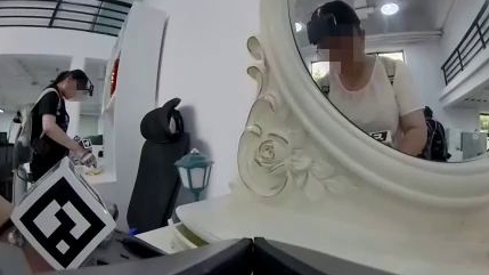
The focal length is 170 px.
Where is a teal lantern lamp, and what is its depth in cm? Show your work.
Position in the image: (194, 167)
Opposite edges: (184, 156), (207, 184)
Span in pixels = √((207 − 184)² + (184 − 156)²) = 36 px
Real span ≈ 7.5 cm
Distance = focal length × real span ÷ span in pixels = 170 × 7.5 ÷ 36 = 35.4 cm
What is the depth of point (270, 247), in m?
0.094
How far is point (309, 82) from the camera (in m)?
0.244
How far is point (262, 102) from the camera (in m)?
0.302
